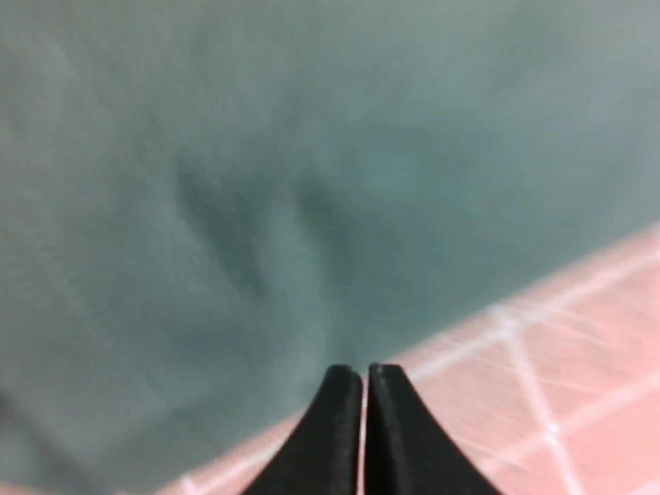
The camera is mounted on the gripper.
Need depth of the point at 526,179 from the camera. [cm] 16.0
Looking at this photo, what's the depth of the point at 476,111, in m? 0.151
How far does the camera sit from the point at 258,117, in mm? 145
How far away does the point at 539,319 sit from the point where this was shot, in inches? 6.9
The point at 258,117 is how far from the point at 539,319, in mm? 97
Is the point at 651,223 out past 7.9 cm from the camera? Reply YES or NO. YES
